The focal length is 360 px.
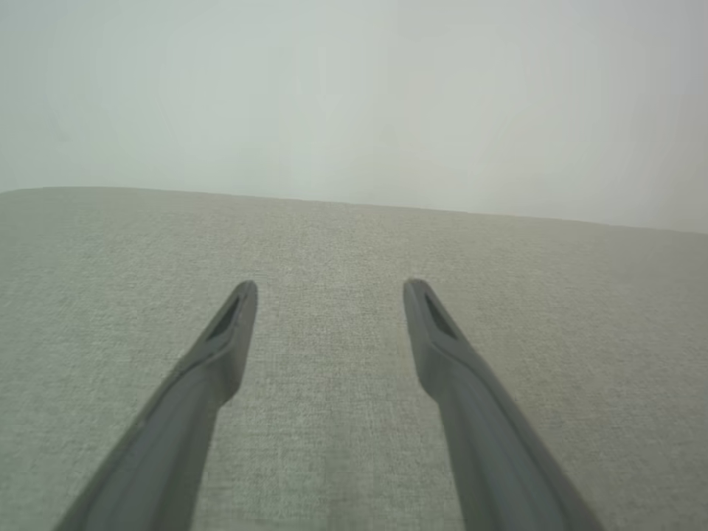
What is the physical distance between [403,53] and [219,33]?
24.7 centimetres

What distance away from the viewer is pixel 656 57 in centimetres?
55.2

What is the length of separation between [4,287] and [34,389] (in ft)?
0.346

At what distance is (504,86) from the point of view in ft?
1.795

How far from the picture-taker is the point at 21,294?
21.6 centimetres

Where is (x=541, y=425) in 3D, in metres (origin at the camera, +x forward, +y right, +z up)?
(0.192, 0.100, -0.085)

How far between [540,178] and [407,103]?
10.71 inches

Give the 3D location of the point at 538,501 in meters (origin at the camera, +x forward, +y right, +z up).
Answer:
(0.052, 0.027, -0.035)

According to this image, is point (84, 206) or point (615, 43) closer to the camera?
point (84, 206)

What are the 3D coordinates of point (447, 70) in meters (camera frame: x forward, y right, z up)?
(0.523, 0.131, 0.276)

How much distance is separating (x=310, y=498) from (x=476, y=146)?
1.863 feet

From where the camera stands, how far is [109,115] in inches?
18.99

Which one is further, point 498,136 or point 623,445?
point 498,136

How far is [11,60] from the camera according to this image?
42.9 centimetres

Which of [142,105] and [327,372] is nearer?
[327,372]

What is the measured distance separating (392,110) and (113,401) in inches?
20.10

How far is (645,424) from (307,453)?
191 millimetres

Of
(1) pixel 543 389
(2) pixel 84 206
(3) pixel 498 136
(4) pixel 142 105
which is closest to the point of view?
(1) pixel 543 389

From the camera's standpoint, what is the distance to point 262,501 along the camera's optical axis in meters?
0.143

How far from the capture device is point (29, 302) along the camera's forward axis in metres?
0.210

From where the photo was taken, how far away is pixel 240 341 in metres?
0.088

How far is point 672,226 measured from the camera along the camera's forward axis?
721 millimetres

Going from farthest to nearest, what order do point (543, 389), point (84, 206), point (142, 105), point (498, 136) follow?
point (498, 136) > point (142, 105) > point (84, 206) > point (543, 389)
